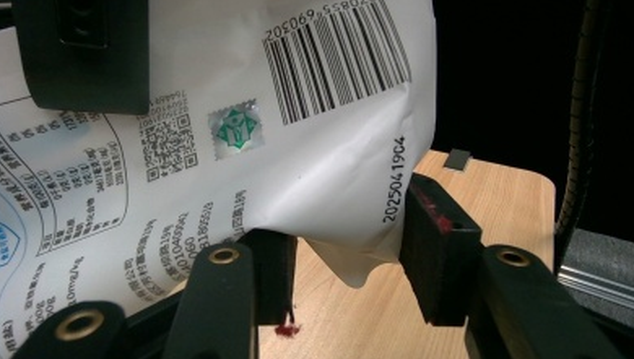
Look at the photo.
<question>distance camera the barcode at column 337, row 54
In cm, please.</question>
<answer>7.6 cm</answer>
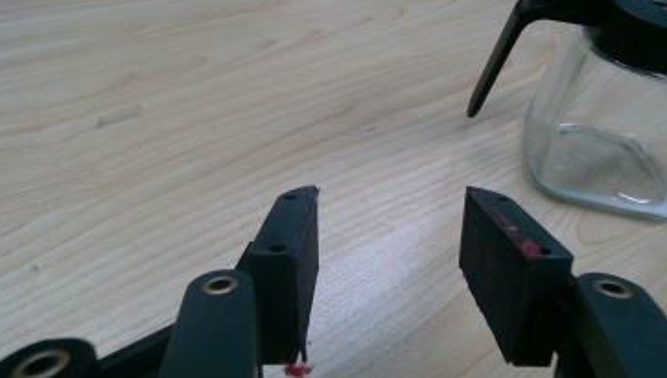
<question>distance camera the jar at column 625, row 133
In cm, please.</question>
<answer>15.3 cm</answer>
